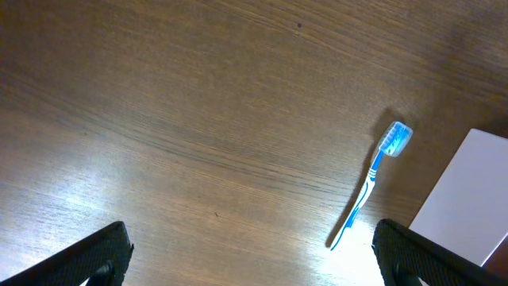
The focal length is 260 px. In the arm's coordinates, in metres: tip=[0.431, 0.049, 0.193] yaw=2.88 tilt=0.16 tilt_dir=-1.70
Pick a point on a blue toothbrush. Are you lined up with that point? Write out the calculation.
Blue toothbrush: pixel (395, 137)
Going straight down, the gripper lands at: (258, 120)
Offset right in the picture ≈ 0.150 m
Offset up in the picture ≈ -0.014 m
Picture right, in the arm's axes = (cos(yaw), sin(yaw)) = (cos(2.88), sin(2.88)) = (-0.966, 0.259)
Picture up, in the arm's axes = (-sin(yaw), cos(yaw)) = (-0.259, -0.966)
Move = offset right * picture right + offset up * picture up = 0.150 * (-0.966, 0.259) + (-0.014) * (-0.259, -0.966) = (-0.141, 0.052) m
Goal = tip + move = (0.431, 0.049) + (-0.141, 0.052) = (0.290, 0.101) m
Length of the move = sqrt((-0.141)^2 + 0.052^2) = 0.150 m
Lined up (within 0.02 m)? 0.150 >= 0.02, so no
